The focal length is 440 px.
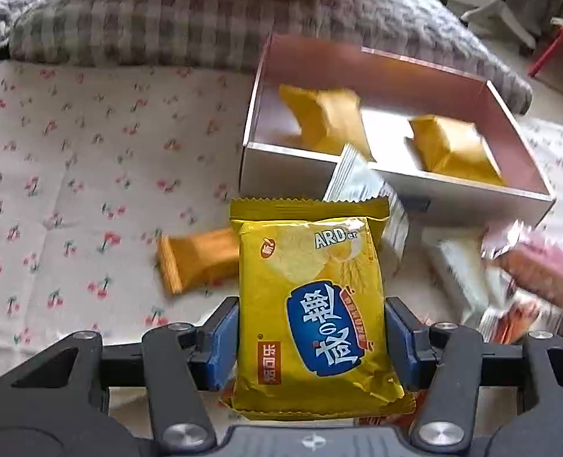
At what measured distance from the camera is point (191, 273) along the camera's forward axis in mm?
265

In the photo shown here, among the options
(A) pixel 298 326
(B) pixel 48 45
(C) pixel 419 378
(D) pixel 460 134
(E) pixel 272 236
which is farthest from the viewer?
(B) pixel 48 45

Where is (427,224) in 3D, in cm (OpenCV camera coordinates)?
(11.3, -0.3, 32.3)

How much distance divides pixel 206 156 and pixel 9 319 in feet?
0.651

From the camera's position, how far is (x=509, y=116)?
38.5cm

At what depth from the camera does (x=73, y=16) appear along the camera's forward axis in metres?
0.383

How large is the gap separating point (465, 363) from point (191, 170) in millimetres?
283

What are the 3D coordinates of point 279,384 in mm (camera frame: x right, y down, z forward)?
(-1, 45, 120)

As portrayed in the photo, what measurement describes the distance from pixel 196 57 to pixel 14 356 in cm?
34.0

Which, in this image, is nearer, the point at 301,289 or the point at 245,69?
the point at 301,289

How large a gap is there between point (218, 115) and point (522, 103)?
39.4cm

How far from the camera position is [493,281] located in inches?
9.61

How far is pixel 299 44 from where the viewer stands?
0.417 metres

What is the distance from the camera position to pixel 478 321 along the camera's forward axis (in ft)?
0.841

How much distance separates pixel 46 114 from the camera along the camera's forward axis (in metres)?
0.359

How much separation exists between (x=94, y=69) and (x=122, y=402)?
34.9cm

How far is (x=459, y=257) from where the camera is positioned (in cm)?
28.4

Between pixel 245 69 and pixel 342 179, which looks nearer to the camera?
pixel 342 179

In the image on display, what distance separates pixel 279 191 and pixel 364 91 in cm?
20.3

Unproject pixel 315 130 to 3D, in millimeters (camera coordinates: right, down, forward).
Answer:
(26, -76, 331)

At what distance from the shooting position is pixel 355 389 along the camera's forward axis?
0.119m

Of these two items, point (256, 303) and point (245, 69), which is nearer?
point (256, 303)

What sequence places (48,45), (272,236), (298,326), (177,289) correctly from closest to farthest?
(298,326), (272,236), (177,289), (48,45)
